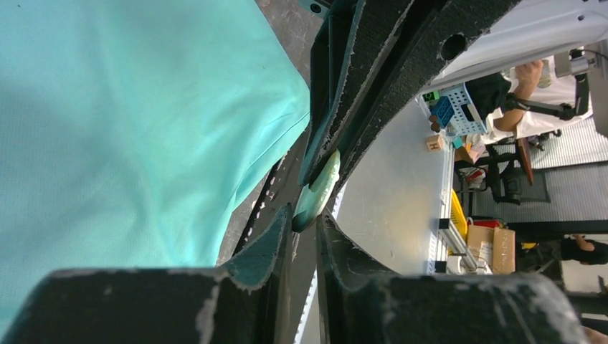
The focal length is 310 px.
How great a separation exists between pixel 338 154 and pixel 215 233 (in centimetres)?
17.8

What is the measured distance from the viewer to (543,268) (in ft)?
11.845

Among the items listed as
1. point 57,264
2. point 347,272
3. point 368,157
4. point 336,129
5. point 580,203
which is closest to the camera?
point 347,272

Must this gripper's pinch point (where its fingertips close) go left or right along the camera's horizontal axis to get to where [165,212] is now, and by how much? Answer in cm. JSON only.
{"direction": "left", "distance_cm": 11.4}

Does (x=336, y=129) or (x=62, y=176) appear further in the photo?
(x=62, y=176)

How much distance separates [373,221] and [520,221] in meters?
3.791

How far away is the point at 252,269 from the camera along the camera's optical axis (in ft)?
0.247

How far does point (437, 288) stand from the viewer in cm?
3.2

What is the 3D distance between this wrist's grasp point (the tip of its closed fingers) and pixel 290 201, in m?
0.230

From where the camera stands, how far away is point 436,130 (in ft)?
2.693

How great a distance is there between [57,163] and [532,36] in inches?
18.39

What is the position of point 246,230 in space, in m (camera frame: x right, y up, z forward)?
(-0.065, -0.060, 0.322)

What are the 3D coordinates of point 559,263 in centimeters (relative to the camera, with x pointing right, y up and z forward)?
(281.1, -101.6, 343.9)

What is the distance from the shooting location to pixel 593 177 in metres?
3.311

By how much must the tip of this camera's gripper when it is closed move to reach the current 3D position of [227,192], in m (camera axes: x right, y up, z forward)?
(-0.074, 0.000, 0.140)

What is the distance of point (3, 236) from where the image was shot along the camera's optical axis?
7.11 inches

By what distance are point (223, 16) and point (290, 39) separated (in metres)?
0.113

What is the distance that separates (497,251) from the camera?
1237 millimetres

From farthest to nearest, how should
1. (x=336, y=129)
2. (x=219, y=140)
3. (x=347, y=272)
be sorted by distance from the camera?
(x=219, y=140) → (x=336, y=129) → (x=347, y=272)

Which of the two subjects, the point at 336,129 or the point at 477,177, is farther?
the point at 477,177

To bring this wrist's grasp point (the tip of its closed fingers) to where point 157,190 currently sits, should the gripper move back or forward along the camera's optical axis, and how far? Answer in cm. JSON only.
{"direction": "forward", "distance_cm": 9.9}

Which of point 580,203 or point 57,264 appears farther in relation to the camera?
point 580,203

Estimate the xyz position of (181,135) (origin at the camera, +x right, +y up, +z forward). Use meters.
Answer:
(-0.116, 0.034, 0.279)

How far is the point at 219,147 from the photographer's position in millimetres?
303

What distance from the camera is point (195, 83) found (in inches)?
11.73

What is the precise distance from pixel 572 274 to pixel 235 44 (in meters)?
4.254

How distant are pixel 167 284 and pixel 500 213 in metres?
4.282
